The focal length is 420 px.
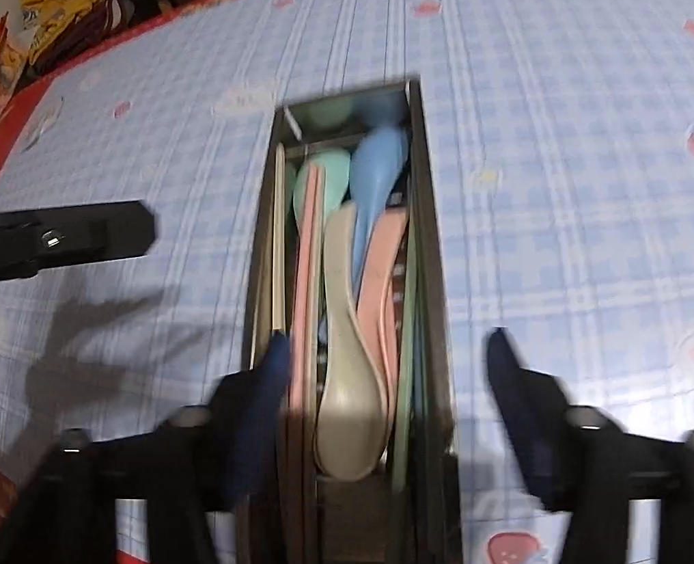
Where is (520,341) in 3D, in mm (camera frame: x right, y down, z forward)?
(86, 32, 198)

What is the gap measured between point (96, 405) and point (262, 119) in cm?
25.9

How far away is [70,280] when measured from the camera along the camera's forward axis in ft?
1.051

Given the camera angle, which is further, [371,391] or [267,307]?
[267,307]

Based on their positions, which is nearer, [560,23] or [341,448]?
[341,448]

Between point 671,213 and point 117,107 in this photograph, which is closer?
point 671,213

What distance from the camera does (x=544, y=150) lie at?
23.5 centimetres

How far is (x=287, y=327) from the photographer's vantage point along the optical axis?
0.218 metres

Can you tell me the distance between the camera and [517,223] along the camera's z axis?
22.2 cm

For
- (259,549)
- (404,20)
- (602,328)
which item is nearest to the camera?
(259,549)

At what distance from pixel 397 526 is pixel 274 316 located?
121 millimetres

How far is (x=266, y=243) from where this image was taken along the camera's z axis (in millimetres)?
221

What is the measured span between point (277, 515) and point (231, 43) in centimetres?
44.0

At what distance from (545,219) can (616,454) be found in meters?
0.181

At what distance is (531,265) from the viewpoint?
0.692ft

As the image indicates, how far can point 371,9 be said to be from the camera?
35.0 centimetres

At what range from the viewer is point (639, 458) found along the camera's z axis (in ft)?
0.203

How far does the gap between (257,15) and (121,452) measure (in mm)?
481

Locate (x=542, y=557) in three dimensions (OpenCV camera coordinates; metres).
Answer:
(0.086, 0.134, 0.152)

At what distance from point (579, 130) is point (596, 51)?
0.095 metres

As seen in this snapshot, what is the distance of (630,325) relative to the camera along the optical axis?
18.0 centimetres

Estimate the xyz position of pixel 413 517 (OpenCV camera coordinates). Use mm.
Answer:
(29, 114, 177)

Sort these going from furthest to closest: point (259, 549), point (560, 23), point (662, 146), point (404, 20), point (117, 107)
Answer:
point (117, 107)
point (404, 20)
point (560, 23)
point (662, 146)
point (259, 549)
